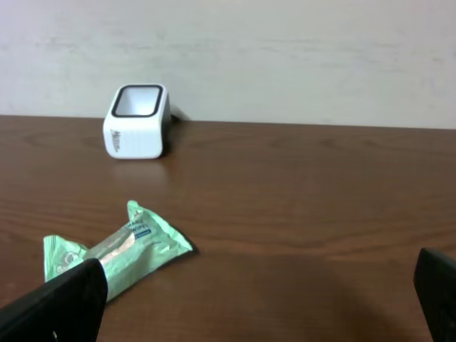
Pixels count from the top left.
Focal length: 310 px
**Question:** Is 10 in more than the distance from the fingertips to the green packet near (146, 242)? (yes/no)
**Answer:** yes

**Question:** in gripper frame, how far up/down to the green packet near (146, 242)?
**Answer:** down by 4.1 in

